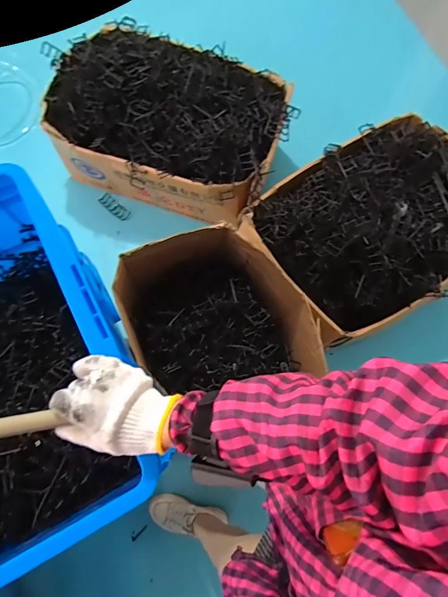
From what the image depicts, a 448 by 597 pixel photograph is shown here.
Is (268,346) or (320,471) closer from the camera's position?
(320,471)

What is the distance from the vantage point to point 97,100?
3.735 feet

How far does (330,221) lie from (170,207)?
1.964ft

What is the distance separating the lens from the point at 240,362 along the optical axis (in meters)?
0.940

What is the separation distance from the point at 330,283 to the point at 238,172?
434 mm

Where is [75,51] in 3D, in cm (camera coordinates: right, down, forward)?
(-46.5, -77.4, 117.1)

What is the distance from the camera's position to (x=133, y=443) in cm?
39.3

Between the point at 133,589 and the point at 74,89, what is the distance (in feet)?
4.959

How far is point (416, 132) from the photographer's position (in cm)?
111.0

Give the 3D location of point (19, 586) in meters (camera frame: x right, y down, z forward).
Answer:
(-0.576, 0.813, 1.055)

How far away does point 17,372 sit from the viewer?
606mm

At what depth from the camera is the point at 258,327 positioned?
928mm

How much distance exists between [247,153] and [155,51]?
0.413 meters

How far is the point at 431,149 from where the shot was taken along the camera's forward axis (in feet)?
3.596

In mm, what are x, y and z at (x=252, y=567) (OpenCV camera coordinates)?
(34, 328, 456)

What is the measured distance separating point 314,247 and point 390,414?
33.60 inches

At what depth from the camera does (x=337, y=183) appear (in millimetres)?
1137

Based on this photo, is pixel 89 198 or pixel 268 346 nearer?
pixel 268 346

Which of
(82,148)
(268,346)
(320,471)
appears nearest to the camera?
(320,471)

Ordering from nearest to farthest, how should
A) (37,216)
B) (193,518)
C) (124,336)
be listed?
(37,216) → (124,336) → (193,518)

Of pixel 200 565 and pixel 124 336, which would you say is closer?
pixel 124 336

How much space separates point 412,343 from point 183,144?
1121mm

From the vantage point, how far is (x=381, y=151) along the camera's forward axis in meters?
1.148
